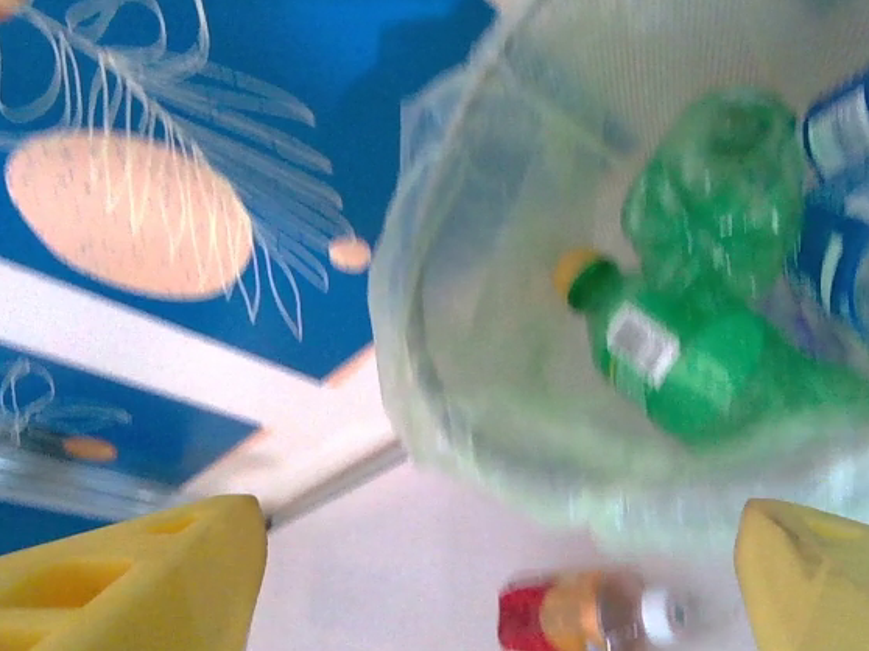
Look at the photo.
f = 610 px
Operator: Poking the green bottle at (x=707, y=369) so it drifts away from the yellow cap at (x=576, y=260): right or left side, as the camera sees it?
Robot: Left
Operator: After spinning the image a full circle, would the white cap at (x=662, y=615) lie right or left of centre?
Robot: Right
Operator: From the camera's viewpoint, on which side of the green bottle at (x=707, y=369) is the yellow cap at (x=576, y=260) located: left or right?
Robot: Left
